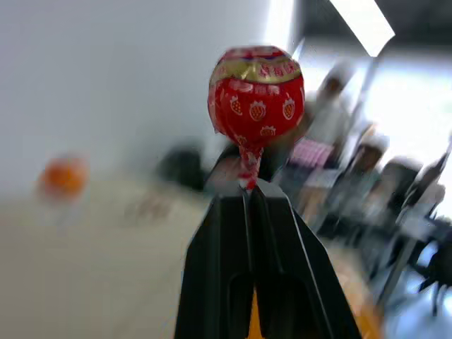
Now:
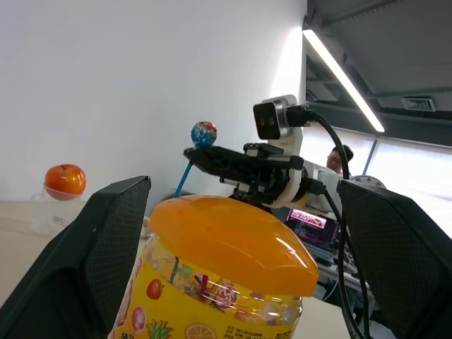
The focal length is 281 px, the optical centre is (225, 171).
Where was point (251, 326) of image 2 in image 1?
out of view
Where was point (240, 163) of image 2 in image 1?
moved
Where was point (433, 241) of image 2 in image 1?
on the gripper
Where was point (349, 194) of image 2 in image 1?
on the gripper
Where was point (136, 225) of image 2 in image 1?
on the gripper
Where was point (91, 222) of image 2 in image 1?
on the gripper
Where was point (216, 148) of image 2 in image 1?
moved
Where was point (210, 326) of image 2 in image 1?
out of view
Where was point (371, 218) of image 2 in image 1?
on the gripper
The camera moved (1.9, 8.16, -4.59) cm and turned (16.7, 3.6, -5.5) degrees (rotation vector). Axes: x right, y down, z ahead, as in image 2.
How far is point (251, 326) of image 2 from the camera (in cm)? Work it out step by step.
Same point in image 1: out of view, so can't triangulate
Depth by eye ≈ 14.9 cm
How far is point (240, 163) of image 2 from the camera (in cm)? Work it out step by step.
Same point in image 1: it moved, so can't triangulate
Depth by eye ≈ 27.3 cm
